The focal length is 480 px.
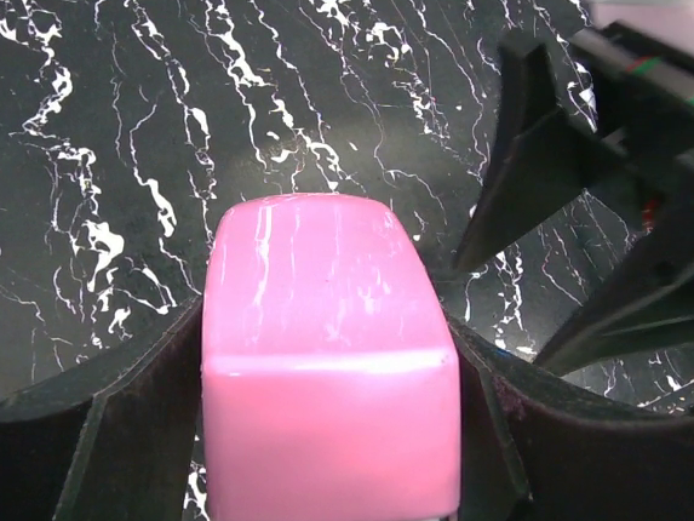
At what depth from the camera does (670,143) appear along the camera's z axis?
163 millimetres

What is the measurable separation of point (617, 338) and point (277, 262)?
0.508 ft

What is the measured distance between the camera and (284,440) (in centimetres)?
9.5

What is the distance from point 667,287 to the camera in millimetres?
161

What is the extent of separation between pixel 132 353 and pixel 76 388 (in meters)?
0.019

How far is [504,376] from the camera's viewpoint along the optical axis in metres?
0.089

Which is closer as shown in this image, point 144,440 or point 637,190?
point 144,440

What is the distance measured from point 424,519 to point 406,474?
0.011 metres

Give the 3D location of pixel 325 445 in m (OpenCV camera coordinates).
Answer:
(-0.004, 0.037, 0.096)

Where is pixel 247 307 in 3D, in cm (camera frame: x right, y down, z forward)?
(-2.3, 1.1, 10.7)

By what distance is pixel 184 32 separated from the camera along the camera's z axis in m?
0.416

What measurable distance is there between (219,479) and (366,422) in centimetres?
3.2

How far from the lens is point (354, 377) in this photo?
9.6cm

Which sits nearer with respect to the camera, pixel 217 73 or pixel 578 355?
pixel 578 355

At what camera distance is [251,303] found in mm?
108

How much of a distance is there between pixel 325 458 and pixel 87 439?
1.84 inches

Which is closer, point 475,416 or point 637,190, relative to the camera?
point 475,416

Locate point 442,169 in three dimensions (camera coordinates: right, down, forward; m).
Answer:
(0.082, -0.079, 0.413)

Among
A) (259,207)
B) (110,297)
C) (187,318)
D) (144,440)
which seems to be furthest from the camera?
(110,297)

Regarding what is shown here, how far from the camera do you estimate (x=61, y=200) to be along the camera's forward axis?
0.379 metres

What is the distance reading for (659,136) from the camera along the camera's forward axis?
0.545 ft

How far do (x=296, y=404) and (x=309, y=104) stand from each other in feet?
1.178

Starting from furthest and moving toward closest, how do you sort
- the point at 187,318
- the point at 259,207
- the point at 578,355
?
the point at 578,355 → the point at 259,207 → the point at 187,318
